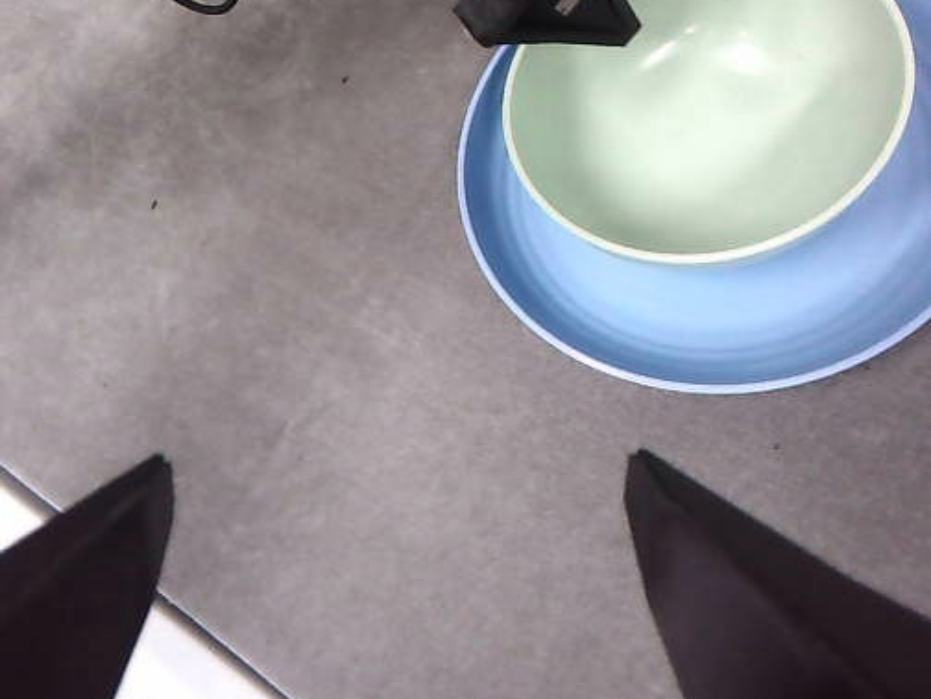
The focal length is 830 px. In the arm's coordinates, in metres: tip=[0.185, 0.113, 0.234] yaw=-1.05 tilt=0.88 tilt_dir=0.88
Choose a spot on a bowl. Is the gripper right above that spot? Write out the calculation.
Bowl: at (712, 87)
Where the gripper would land: (630, 593)
Offset right in the image ≈ 0.058 m
Offset up in the image ≈ 0.201 m
Image right, in the arm's axes = (cos(yaw), sin(yaw)) = (cos(-1.05), sin(-1.05)) = (0.498, -0.867)
Image up, in the arm's axes = (-sin(yaw), cos(yaw)) = (0.867, 0.498)
Move = offset right × image right + offset up × image up = 0.058 × (0.498, -0.867) + 0.201 × (0.867, 0.498) = (0.203, 0.050) m
New position = tip + move = (0.185, 0.113) + (0.203, 0.050) = (0.388, 0.163) m
Length of the move = √(0.203² + 0.050²) = 0.209 m
Lined up (within 0.02 m)? 0.209 ≥ 0.02, so no
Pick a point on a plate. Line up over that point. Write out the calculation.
Plate: at (828, 324)
Where the gripper would land: (630, 593)
Offset right in the image ≈ 0.082 m
Offset up in the image ≈ 0.090 m
Image right, in the arm's axes = (cos(yaw), sin(yaw)) = (cos(-1.05), sin(-1.05)) = (0.498, -0.867)
Image up, in the arm's axes = (-sin(yaw), cos(yaw)) = (0.867, 0.498)
Move = offset right × image right + offset up × image up = 0.082 × (0.498, -0.867) + 0.090 × (0.867, 0.498) = (0.119, -0.026) m
New position = tip + move = (0.185, 0.113) + (0.119, -0.026) = (0.304, 0.087) m
Length of the move = √(0.119² + (-0.026)²) = 0.122 m
Lined up before moving (within 0.02 m)? 0.122 ≥ 0.02, so no
